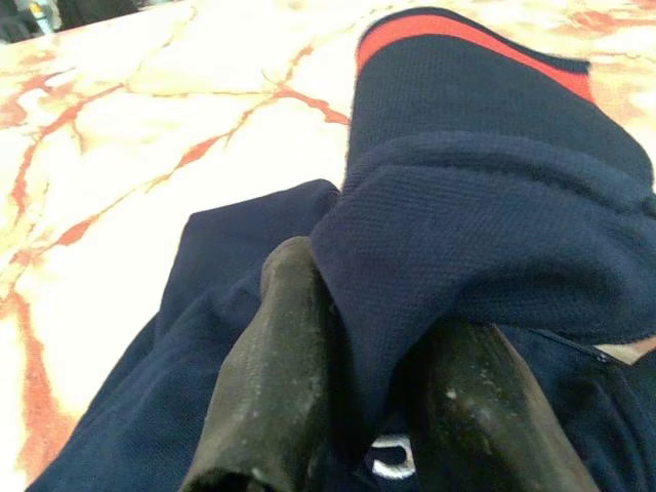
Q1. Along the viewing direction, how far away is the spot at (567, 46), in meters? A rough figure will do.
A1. 0.33 meters

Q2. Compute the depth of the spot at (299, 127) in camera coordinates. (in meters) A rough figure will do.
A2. 0.27 meters

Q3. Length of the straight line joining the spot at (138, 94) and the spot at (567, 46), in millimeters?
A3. 346 millimeters

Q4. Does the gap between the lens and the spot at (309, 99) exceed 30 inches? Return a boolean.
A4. false

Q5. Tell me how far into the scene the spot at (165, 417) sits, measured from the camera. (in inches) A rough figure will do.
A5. 5 inches

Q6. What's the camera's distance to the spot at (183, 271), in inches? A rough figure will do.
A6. 7 inches

